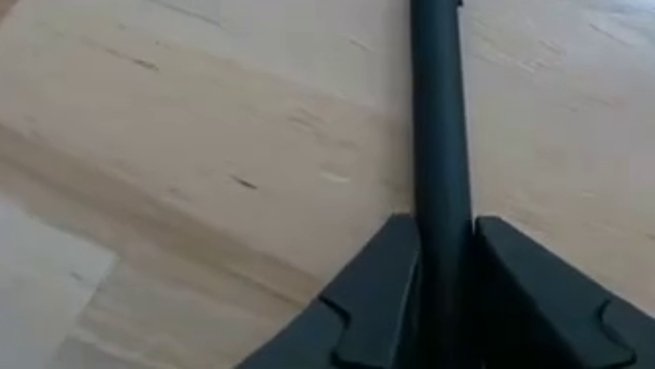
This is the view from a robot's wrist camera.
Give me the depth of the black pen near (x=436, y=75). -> 10.8 centimeters
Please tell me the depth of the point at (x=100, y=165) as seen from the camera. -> 11.2 centimeters
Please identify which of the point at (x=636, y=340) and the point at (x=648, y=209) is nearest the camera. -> The point at (x=636, y=340)
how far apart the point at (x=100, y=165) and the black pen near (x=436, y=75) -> 5.9 centimeters
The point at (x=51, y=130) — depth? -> 11.5 centimeters
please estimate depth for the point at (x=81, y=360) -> 9.9 centimeters
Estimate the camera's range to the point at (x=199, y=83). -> 11.9 centimeters
